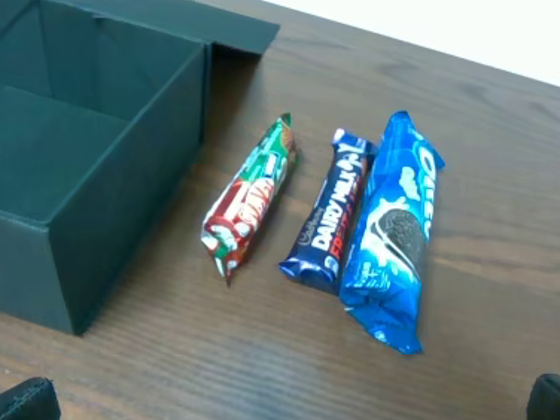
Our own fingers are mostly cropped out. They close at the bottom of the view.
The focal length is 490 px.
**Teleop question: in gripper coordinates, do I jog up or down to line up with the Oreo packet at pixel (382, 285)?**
The gripper should go down.

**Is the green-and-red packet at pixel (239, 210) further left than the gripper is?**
yes

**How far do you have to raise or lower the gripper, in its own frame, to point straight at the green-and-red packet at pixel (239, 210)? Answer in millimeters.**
The gripper should go 32 millimeters down.

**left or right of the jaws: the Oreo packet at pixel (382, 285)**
It's right for the Oreo packet at pixel (382, 285).

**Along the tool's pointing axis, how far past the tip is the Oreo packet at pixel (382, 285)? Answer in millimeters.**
About 144 millimeters along the axis.

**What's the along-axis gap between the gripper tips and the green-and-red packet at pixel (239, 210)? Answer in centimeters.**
Still 19.5 centimeters.

